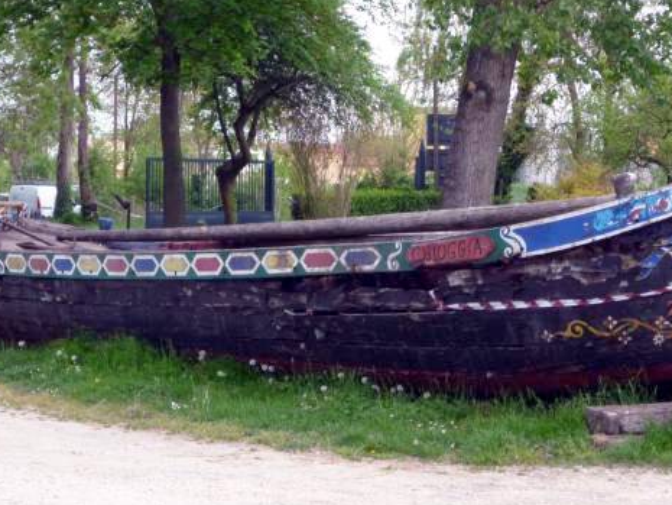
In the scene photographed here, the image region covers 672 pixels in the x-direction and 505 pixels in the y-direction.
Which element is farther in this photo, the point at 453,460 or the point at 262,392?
the point at 262,392

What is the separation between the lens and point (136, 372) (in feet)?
33.4

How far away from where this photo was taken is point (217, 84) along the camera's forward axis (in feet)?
78.9

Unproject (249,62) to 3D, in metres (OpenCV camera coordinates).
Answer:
(-1.65, -3.61, 22.37)

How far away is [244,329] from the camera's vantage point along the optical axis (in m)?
9.78

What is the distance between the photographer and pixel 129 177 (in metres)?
46.4

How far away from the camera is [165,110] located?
17.1m

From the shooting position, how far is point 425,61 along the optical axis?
32.3 metres

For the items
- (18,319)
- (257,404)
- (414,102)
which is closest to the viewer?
(257,404)

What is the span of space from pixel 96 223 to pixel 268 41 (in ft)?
50.2

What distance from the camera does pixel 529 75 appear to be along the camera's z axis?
18563mm

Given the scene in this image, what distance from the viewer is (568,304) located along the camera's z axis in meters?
7.96

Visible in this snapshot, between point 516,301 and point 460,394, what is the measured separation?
3.16 ft

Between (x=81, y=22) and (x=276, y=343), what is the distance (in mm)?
7879

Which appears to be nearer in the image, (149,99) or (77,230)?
(77,230)

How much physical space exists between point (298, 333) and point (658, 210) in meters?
3.11

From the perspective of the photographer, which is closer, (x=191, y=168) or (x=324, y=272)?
(x=324, y=272)

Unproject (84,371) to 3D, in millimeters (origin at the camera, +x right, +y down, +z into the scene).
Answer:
(-2222, 1047, 10506)

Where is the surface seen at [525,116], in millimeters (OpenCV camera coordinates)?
(5196, -3728, 32045)

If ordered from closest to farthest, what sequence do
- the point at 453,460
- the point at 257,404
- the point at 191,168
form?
the point at 453,460
the point at 257,404
the point at 191,168

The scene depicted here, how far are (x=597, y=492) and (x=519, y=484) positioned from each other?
0.50 meters

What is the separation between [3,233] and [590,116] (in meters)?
21.9

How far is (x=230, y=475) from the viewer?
7202 millimetres
